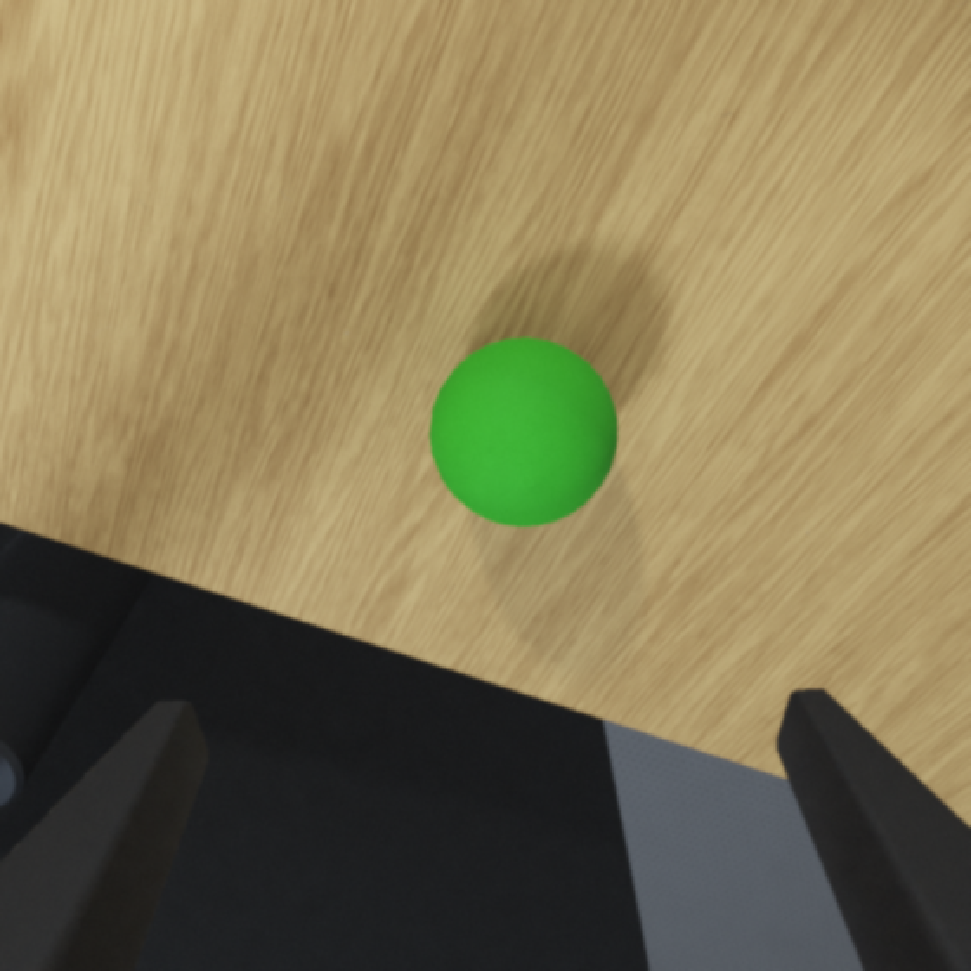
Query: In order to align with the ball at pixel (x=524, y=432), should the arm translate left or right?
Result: With the gripper as reference, the ball at pixel (x=524, y=432) sits to the right.
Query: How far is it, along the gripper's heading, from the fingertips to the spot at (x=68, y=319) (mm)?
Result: Looking down the gripper's axis, the fingertips are behind the spot at (x=68, y=319) by 169 millimetres.
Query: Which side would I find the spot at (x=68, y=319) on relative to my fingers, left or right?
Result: The spot at (x=68, y=319) is positioned to the gripper's left.
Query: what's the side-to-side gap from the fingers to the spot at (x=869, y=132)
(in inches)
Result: Measured sideways from the fingers, the position of the spot at (x=869, y=132) is 5 inches right.
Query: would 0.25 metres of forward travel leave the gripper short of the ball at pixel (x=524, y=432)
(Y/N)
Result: N
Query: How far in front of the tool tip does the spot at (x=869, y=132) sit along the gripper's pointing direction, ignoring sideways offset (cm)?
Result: In the pointing direction, the distance still to close between the jaws and the spot at (x=869, y=132) is 17 centimetres.
